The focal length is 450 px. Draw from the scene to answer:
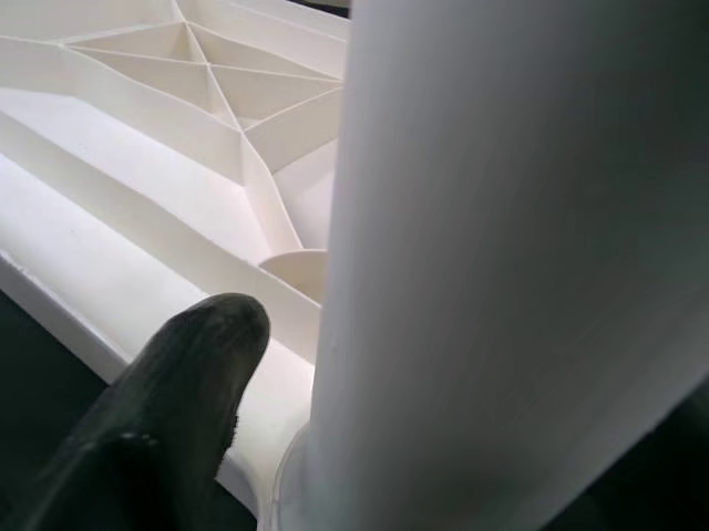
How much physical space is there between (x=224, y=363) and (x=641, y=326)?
0.062 meters

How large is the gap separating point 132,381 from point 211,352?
12 mm

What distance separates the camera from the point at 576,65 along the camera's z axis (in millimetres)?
65

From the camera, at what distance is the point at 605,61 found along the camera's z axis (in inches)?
2.46

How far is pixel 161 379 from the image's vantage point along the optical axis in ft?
0.200

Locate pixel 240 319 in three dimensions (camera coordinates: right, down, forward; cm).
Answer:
(-2.0, 1.0, 8.0)

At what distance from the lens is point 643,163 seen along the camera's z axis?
2.22 inches

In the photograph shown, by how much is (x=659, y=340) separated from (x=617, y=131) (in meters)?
0.031

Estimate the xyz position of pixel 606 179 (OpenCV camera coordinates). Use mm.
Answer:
(33, -11, 57)

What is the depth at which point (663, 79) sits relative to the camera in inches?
2.36

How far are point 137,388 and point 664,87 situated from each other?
8.2 cm

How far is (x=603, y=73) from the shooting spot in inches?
2.45

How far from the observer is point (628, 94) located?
0.058m

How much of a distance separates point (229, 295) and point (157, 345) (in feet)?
0.073

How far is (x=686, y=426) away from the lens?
62mm

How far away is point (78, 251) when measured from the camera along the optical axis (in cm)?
16.1

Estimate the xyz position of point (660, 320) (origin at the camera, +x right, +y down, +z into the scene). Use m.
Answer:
(0.044, 0.008, 0.063)
